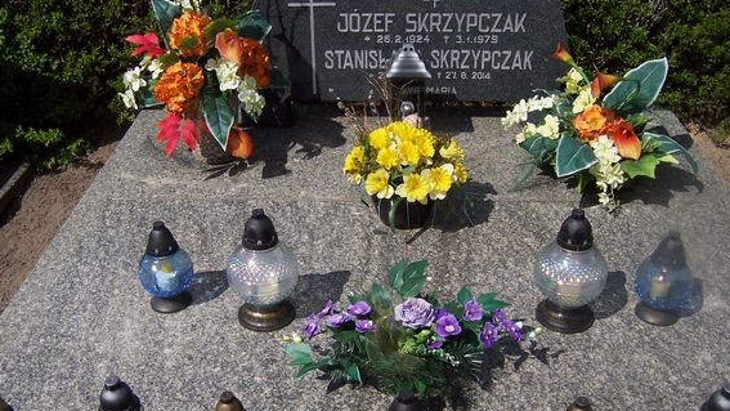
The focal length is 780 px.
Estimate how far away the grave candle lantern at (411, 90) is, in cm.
219.6
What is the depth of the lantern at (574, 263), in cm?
155.1
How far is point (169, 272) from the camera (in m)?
1.593
